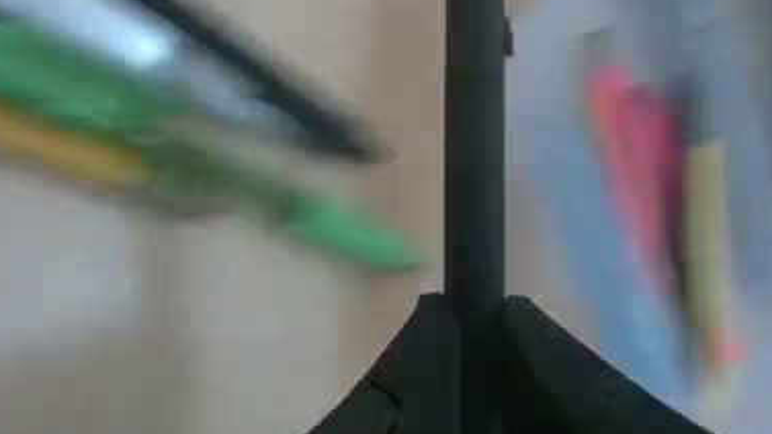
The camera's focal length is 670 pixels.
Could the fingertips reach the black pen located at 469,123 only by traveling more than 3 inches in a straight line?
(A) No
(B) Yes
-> (A) No
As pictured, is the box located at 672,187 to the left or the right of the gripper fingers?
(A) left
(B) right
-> (B) right
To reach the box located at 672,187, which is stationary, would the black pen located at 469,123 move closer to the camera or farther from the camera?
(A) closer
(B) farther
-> (B) farther
